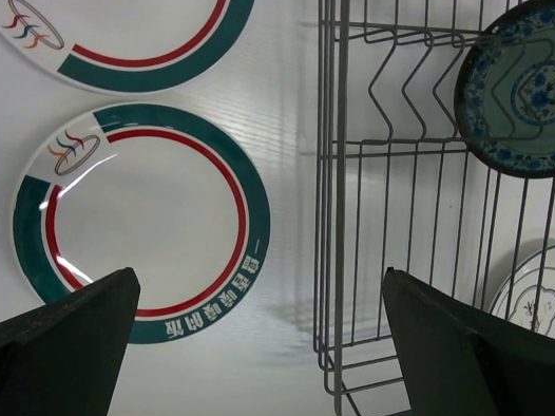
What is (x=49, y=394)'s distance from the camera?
8.9 cm

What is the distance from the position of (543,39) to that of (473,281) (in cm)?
25.8

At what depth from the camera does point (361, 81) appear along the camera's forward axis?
0.381 meters

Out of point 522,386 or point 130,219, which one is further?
point 130,219

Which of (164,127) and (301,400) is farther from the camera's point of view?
(301,400)

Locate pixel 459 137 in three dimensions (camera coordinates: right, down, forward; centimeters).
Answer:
(18.4, -7.1, 41.9)

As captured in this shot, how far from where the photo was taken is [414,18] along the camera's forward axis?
384 millimetres

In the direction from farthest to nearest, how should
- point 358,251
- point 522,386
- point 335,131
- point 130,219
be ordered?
point 358,251
point 335,131
point 130,219
point 522,386

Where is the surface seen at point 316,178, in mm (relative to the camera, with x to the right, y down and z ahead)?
(36, -27, 387)

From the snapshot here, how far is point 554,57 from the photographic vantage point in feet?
1.161

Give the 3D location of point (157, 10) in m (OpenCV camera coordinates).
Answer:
(-0.091, -0.149, 0.317)

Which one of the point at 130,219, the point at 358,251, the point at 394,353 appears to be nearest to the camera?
the point at 130,219

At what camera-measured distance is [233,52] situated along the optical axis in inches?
13.48

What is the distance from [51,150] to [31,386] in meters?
0.268

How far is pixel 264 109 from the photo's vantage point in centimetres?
35.9

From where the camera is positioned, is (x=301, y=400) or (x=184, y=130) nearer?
(x=184, y=130)

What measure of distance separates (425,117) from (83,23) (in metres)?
0.309

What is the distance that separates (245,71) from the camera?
0.348 m

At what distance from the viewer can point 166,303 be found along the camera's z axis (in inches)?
14.37

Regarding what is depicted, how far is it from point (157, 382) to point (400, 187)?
0.989ft

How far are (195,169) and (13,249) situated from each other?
0.495 feet

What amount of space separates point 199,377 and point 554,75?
0.419m

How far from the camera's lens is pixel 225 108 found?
0.349 meters
